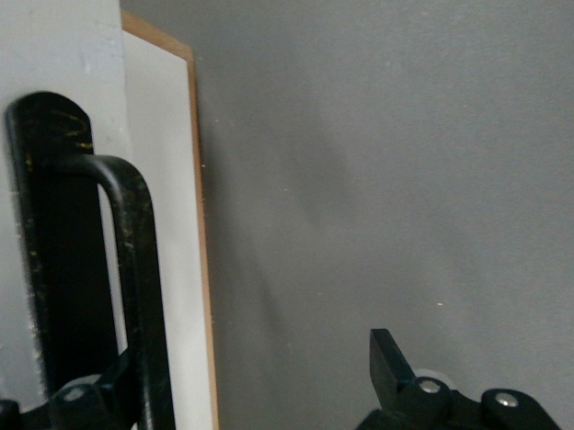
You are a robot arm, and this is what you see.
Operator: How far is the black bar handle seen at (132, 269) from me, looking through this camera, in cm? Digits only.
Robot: 11.0
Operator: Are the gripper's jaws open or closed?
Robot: Open
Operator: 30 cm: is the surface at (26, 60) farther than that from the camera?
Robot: no
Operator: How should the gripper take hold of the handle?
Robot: Grip it firmly around the bar
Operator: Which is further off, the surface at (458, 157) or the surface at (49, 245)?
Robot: surface at (458, 157)
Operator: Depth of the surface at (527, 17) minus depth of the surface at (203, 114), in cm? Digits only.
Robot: -7.4
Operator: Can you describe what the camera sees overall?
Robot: A worn black handle is mounted on a pale surface at the left, beside a white panel with a wood-coloured edge. A plain grey surface fills most of the rest of the view. Black gripper parts show along the bottom.
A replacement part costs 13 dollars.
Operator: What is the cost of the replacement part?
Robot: 13 dollars
